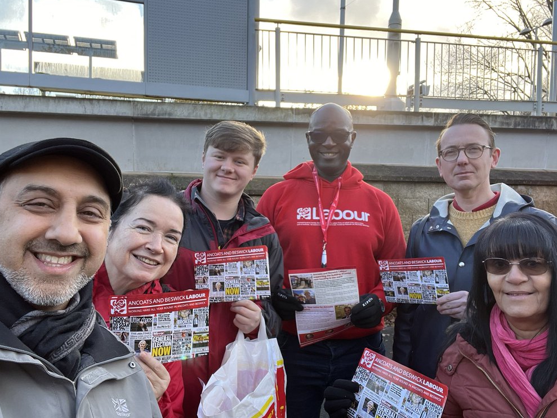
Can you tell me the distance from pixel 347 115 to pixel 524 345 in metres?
1.78

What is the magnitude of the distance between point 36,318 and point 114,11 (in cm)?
730

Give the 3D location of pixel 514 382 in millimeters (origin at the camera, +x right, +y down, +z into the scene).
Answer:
(945, 694, 1788)

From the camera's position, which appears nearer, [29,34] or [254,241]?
[254,241]

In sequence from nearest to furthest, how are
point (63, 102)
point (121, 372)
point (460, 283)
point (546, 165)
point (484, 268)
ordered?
point (121, 372) < point (484, 268) < point (460, 283) < point (63, 102) < point (546, 165)

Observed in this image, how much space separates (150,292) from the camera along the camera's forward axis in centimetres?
202

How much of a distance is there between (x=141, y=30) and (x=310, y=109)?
3.13 m

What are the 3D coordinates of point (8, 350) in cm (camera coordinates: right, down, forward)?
(-68, 36, 111)

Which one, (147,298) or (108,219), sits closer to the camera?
(108,219)

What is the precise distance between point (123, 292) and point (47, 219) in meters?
0.74

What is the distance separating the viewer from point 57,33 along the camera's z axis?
7.13 meters

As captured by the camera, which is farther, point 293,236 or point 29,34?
point 29,34

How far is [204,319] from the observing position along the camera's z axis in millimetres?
2025

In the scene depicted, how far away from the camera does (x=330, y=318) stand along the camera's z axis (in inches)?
106

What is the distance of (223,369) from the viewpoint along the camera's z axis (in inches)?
86.1

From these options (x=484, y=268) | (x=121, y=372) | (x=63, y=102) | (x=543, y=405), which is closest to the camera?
(x=121, y=372)

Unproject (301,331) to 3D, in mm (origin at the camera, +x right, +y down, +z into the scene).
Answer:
(141, 750, 2721)

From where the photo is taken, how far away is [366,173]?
24.5ft

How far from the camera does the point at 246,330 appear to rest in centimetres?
236

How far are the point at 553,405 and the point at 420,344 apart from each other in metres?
1.03

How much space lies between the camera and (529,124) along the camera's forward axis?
843cm

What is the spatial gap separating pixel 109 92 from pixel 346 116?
5639 millimetres

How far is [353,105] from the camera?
335 inches
